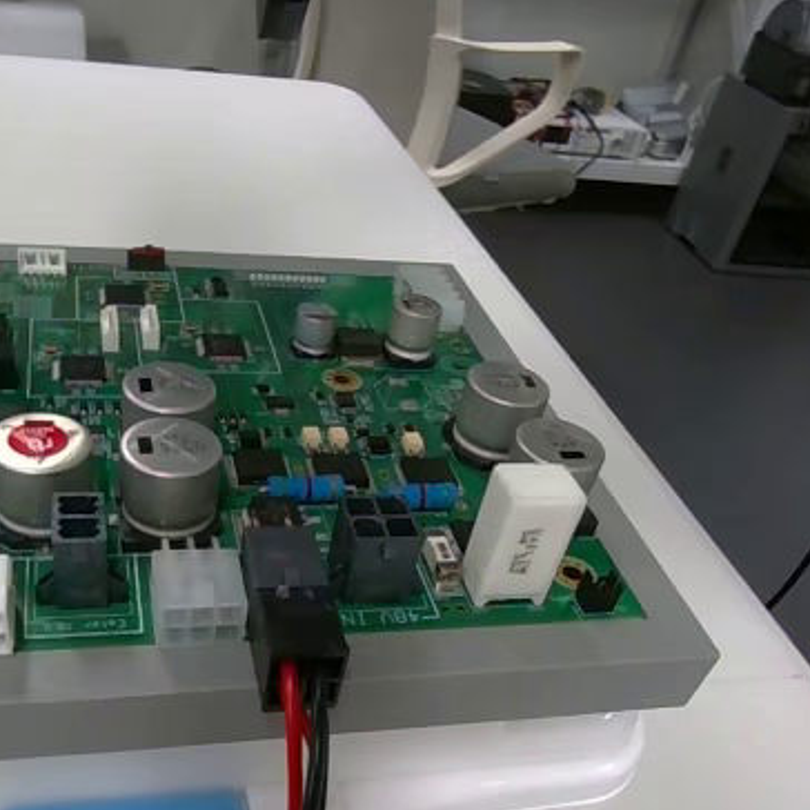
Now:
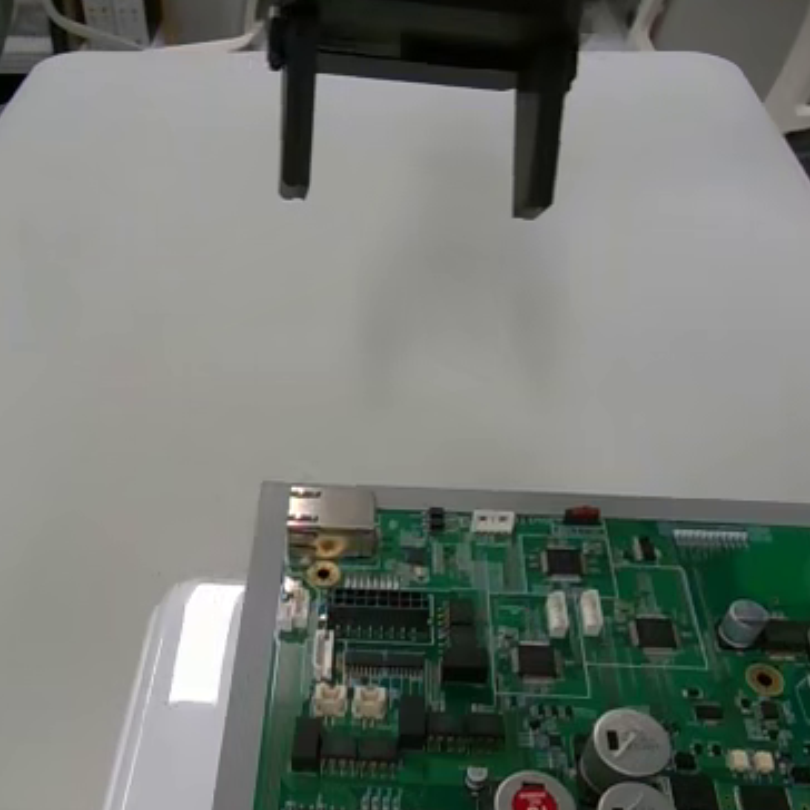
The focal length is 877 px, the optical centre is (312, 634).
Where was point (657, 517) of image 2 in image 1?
[233, 267]
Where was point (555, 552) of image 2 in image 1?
[114, 287]
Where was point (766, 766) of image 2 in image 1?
[341, 440]
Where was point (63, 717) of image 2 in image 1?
out of view
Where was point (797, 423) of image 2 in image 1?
hidden
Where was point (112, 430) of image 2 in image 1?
out of view
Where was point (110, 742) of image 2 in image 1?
out of view
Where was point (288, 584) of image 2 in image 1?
out of view
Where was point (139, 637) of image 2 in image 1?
out of view
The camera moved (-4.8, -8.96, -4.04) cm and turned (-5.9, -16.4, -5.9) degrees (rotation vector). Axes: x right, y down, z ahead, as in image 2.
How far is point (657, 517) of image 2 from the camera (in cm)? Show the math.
Same point in image 1: (233, 267)
Lens distortion: small
Without the rotation = (233, 267) rotated by (5.9, 16.4, 5.9) degrees = (535, 152)
Disparity in y = 152 - 517 = -365 px
Pixels from centre = 152 - 634 = -482 px
Depth = (focal length * move down - pixels from centre * move ahead) / disparity = (877 * (-8.96) - (-482) * (-4.04)) / (-365) = (-7857.92 - 1947.28) / (-365) = -9805.2 / (-365) = 26.9 cm
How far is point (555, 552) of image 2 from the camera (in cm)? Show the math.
Same point in image 1: (114, 287)
Lens distortion: small
Without the rotation = (114, 287) rotated by (5.9, 16.4, 5.9) degrees = (407, 178)
Disparity in y = 178 - 552 = -374 px
Pixels from centre = 178 - 634 = -456 px
Depth = (focal length * move down - pixels from centre * move ahead) / disparity = (877 * (-8.96) - (-456) * (-4.04)) / (-374) = (-7857.92 - 1842.24) / (-374) = -9700.16 / (-374) = 25.9 cm
